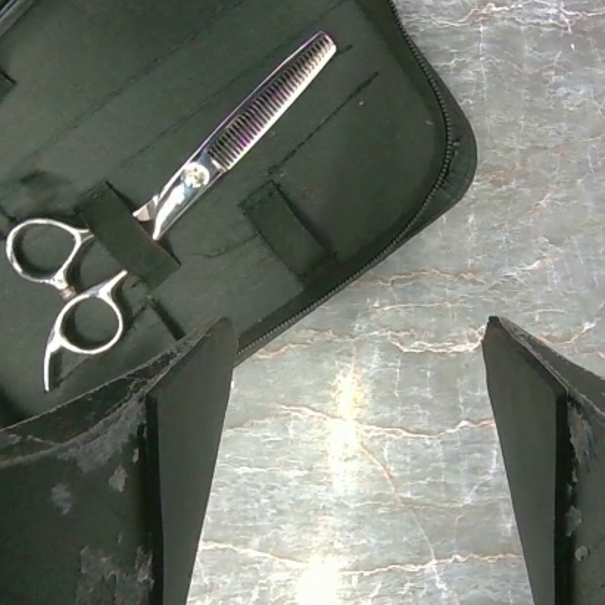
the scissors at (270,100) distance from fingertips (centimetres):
11.1
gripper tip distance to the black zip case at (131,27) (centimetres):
14.6
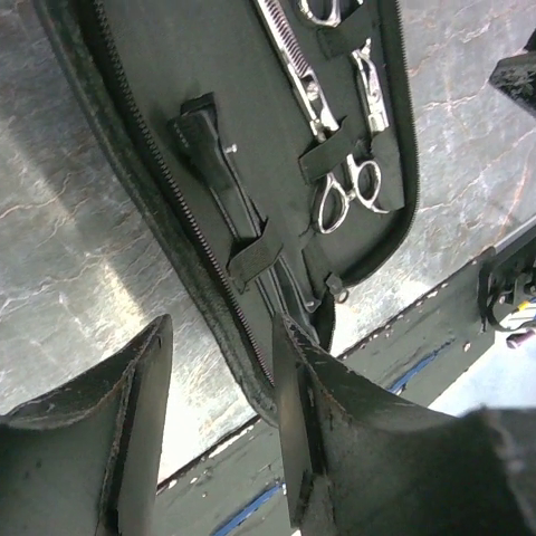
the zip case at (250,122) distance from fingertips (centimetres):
10.4
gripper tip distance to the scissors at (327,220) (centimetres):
12.6
